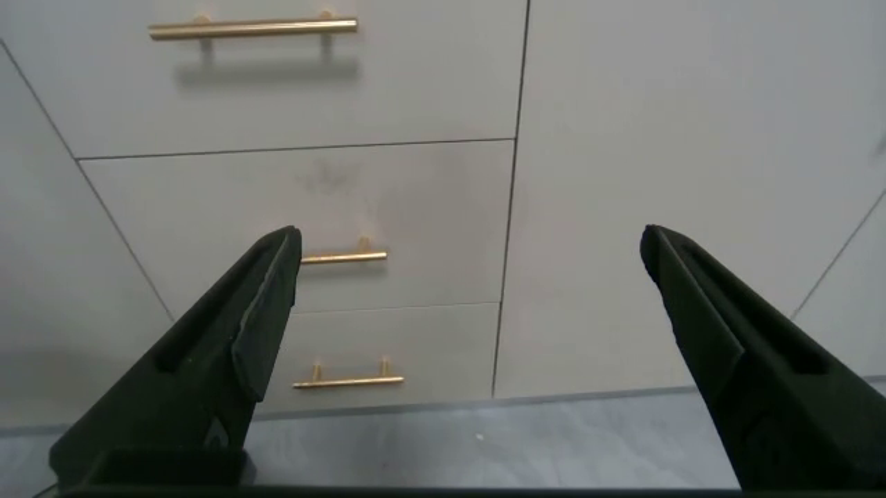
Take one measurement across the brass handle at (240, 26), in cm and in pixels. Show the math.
Real span: about 14.2 cm
Edge pixels: (148, 30), (357, 21)
Span in pixels = sqrt((357 - 148)^2 + (30 - 21)^2) = 209 px
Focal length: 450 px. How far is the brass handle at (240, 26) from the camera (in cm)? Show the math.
Depth = focal length * real span / span in pixels = 450 * 14.2 / 209 = 30.6 cm
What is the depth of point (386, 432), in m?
0.746
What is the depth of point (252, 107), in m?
0.365
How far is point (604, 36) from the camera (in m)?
0.352
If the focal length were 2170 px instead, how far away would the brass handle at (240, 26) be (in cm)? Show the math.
Depth = focal length * real span / span in pixels = 2170 * 14.2 / 209 = 147.4 cm
